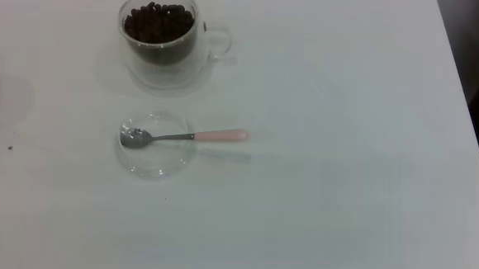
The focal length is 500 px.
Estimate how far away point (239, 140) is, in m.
0.559
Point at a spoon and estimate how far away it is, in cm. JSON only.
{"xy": [134, 138], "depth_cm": 55.7}
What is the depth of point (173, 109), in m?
0.581
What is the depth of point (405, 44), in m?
0.623
